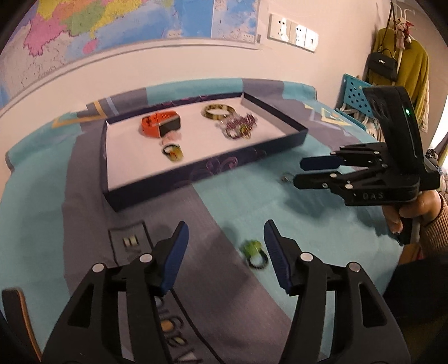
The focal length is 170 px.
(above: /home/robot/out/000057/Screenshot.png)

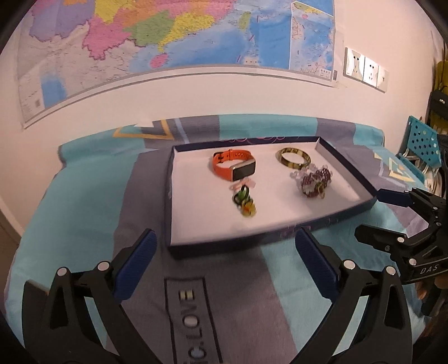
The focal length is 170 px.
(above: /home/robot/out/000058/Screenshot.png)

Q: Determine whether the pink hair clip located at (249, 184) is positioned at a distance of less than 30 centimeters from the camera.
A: Yes
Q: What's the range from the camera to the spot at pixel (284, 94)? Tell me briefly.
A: The spot at pixel (284, 94) sits about 34.8 centimeters away.
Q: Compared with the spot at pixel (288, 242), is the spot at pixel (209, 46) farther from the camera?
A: Yes
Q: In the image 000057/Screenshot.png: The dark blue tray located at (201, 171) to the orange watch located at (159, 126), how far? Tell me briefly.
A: About 11.0 centimeters, straight-line.
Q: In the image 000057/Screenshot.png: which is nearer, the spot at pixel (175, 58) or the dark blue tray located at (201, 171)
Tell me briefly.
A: It's the dark blue tray located at (201, 171).
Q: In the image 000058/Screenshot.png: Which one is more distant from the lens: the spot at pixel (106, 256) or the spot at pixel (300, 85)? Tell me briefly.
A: The spot at pixel (300, 85) lies farther out.
